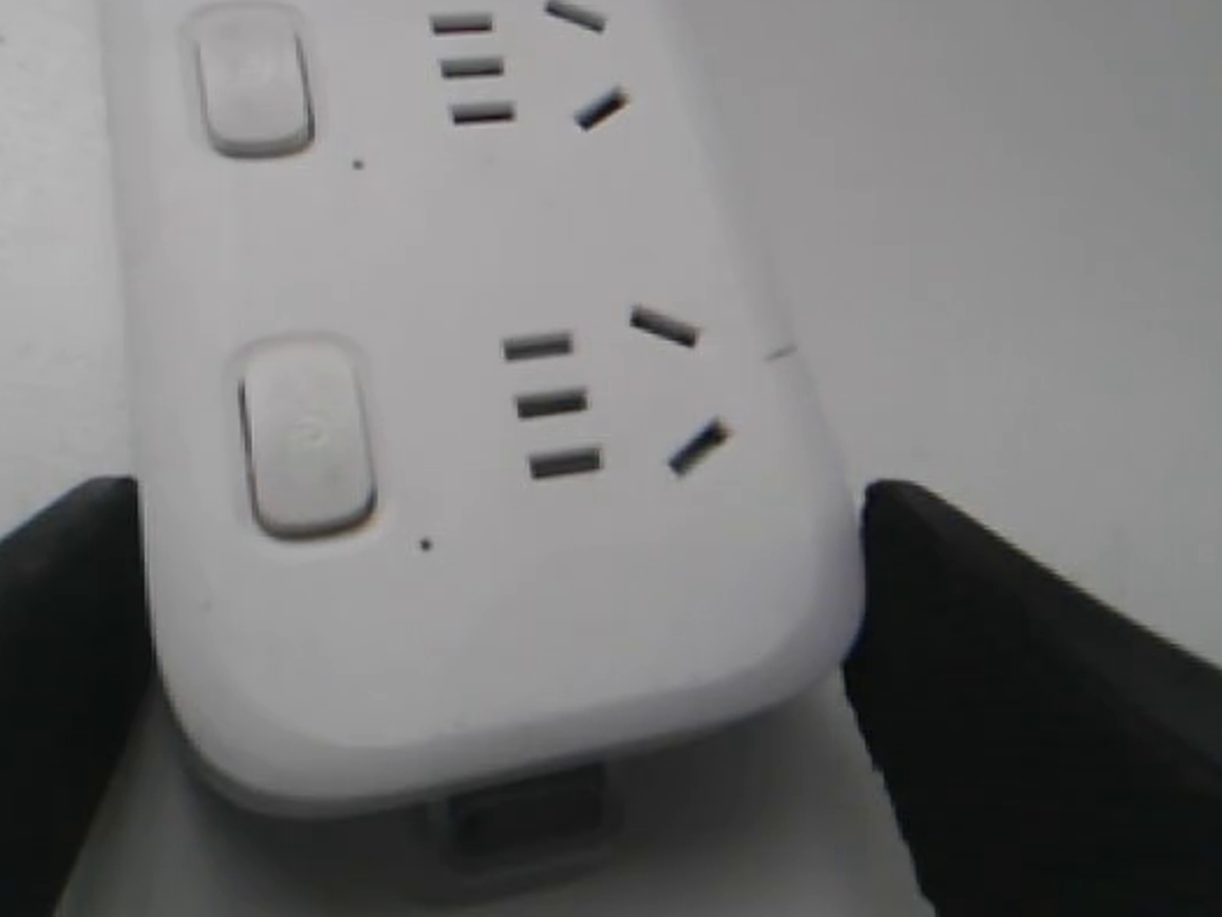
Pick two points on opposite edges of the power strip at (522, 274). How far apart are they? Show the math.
True size ≈ 6.9 cm
Opposite edges: (126, 311), (760, 253)
Apparent size = sqrt((760 - 126)^2 + (311 - 253)^2) = 637 px
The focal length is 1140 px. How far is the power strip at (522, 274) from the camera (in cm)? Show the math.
Depth = focal length * true size / apparent size = 1140 * 6.9 / 637 = 12.3 cm
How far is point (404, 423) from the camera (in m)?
0.11
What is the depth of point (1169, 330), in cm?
17.1
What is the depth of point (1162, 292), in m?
0.17
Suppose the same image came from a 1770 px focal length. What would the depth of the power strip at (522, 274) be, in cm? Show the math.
Depth = focal length * true size / apparent size = 1770 * 6.9 / 637 = 19.2 cm
